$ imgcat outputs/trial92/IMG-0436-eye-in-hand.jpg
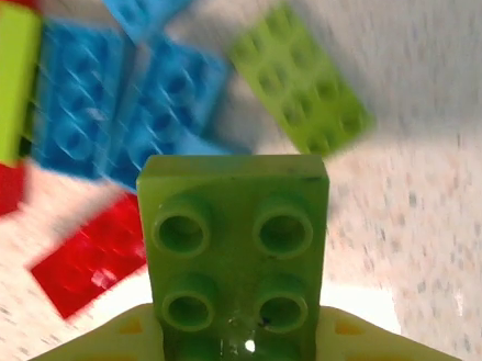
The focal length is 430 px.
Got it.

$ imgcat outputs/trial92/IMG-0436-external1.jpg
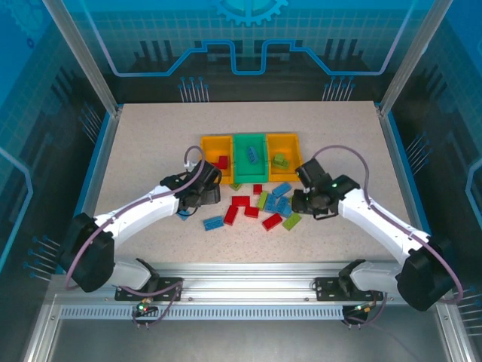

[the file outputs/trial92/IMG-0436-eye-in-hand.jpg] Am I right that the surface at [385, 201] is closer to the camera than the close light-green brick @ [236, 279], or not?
no
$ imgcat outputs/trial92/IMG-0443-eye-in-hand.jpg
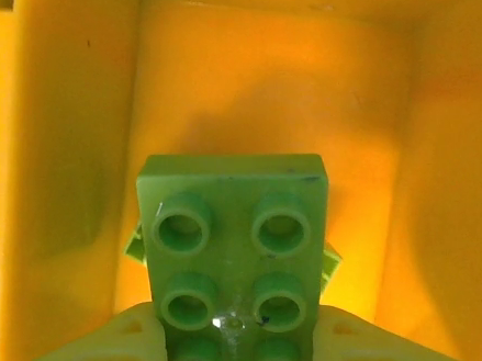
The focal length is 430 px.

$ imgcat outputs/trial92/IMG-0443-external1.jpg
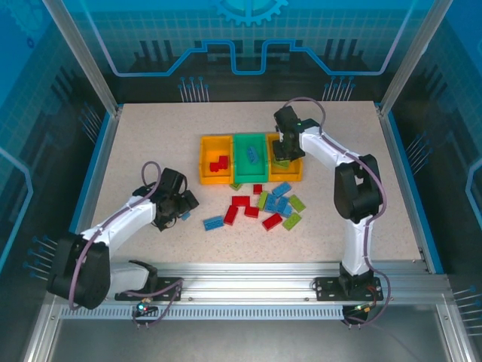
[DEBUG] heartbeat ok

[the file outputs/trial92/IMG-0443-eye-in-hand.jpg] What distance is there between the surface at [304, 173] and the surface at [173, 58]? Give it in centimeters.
about 9.8 centimetres
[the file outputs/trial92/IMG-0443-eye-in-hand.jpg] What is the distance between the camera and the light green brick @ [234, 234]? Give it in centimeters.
about 7.2 centimetres
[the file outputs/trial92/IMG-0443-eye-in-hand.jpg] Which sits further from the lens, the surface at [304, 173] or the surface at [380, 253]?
the surface at [380, 253]
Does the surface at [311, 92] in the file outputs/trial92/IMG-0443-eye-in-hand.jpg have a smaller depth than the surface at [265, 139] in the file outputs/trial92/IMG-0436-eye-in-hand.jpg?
yes
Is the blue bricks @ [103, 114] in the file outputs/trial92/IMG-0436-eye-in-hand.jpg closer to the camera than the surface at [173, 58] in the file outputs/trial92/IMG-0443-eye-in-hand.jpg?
no
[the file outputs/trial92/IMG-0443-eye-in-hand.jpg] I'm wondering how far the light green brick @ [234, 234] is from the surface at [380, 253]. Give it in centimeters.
about 10.4 centimetres
